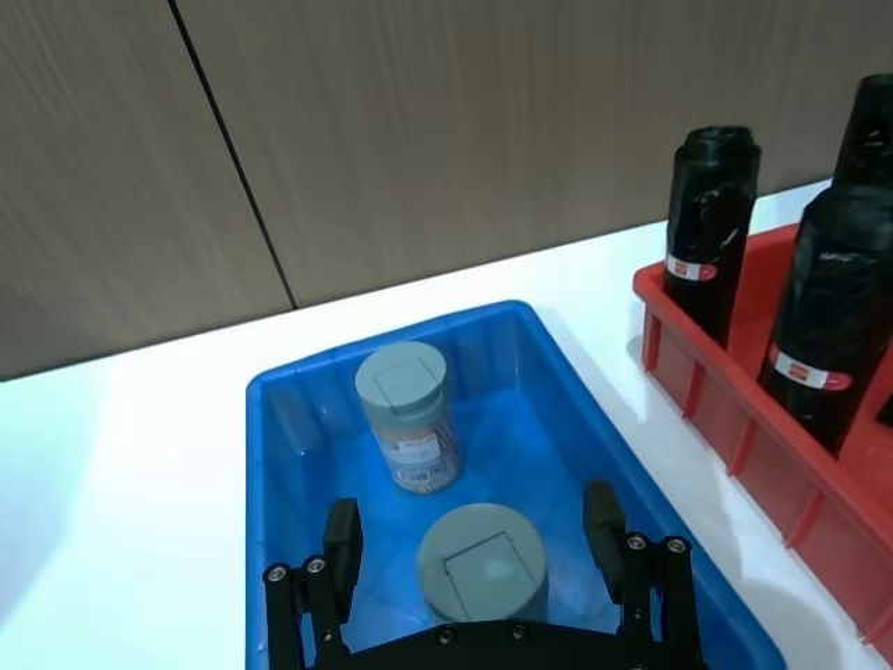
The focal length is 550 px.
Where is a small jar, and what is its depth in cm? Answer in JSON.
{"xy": [401, 380], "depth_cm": 28.7}
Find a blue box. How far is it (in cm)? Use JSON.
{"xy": [537, 436], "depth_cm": 34.9}
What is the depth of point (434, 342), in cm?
34.3
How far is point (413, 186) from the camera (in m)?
0.463
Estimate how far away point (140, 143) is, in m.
0.395
